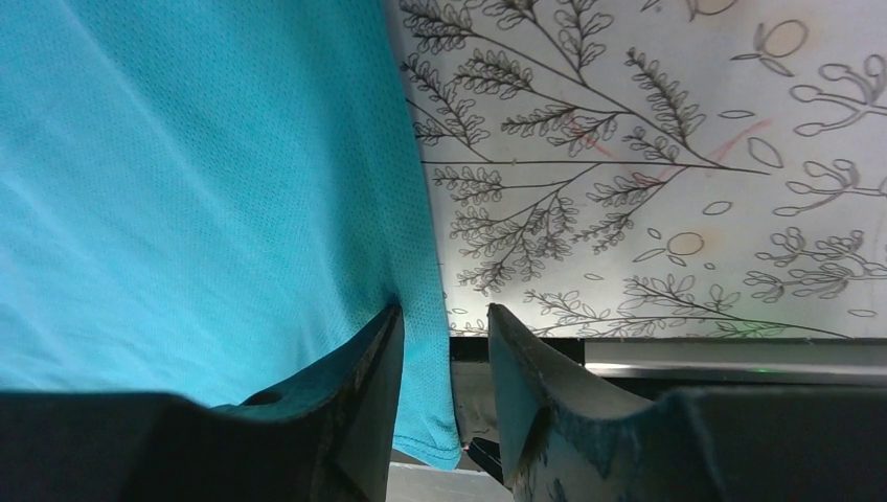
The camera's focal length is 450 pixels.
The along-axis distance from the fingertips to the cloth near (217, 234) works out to 2.4 cm.
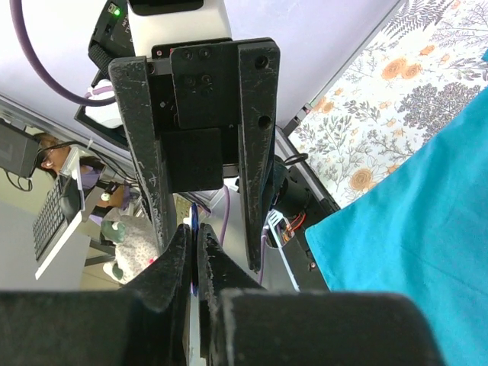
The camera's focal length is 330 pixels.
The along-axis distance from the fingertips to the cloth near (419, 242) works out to 12.9 cm.
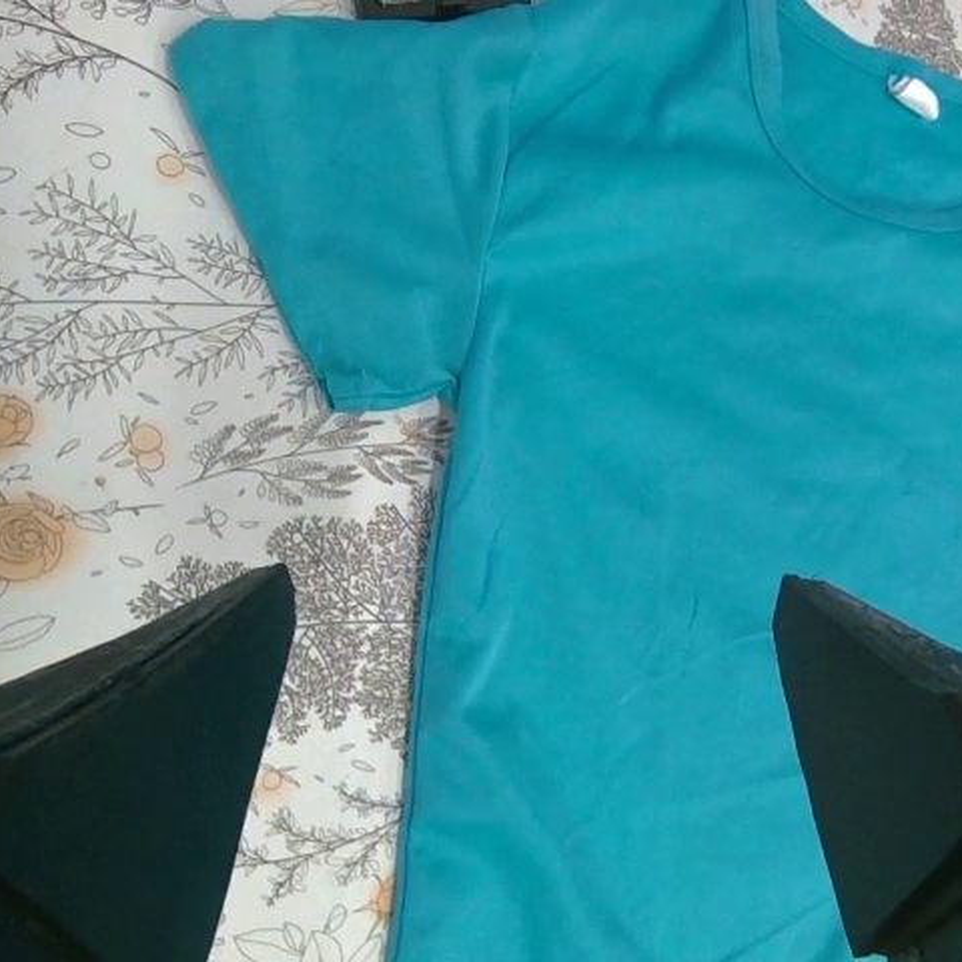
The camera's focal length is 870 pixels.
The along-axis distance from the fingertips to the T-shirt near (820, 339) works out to 23.0 cm.
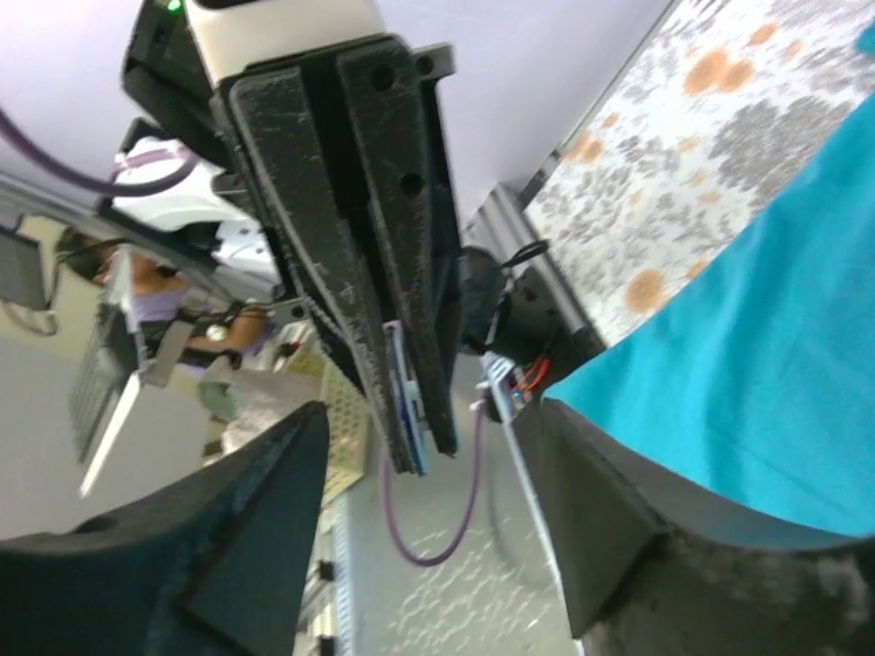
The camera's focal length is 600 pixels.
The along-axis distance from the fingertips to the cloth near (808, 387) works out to 12.3 cm.
